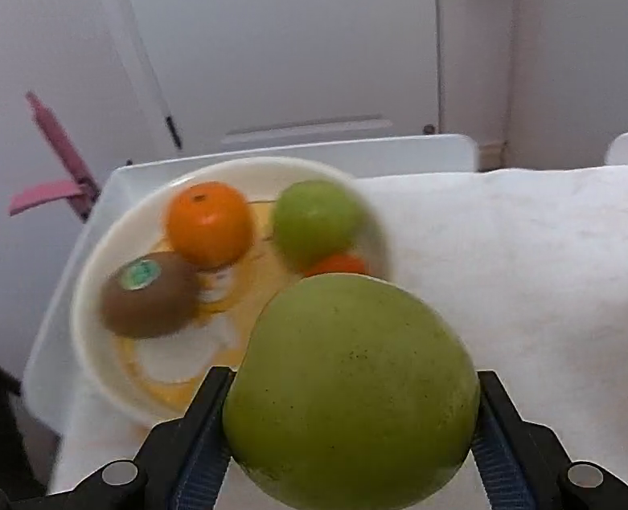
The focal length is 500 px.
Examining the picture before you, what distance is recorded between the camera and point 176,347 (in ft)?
0.92

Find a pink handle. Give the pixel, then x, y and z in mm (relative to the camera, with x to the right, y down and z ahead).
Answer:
(66, 151), at (-259, -106, 463)

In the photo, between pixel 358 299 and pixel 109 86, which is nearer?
pixel 358 299

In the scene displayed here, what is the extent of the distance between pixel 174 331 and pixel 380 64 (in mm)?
1062

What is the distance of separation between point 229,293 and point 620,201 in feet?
0.91

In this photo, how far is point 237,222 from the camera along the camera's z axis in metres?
0.30

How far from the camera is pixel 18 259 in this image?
0.80 metres

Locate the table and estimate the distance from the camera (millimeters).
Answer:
(558, 325), 254 millimeters

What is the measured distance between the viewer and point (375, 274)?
0.27 metres

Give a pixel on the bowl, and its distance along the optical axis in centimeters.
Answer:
(93, 275), 29.4 centimeters

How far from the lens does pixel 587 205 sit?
306mm

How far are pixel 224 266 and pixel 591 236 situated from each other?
0.792ft

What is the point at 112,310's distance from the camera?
270 millimetres

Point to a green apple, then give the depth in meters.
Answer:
(318, 223), 0.277 meters

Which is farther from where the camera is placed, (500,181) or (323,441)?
(500,181)

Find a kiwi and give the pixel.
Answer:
(149, 297)

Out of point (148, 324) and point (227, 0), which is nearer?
point (148, 324)

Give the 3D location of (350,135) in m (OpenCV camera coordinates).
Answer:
(0.099, -0.336, 1.361)

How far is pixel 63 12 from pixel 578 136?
108.7cm

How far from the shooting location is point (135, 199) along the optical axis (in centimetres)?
36.7

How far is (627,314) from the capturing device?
0.814 ft

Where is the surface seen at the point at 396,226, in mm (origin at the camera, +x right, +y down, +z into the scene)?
(54, -19, 323)

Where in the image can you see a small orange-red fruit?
(336, 265)
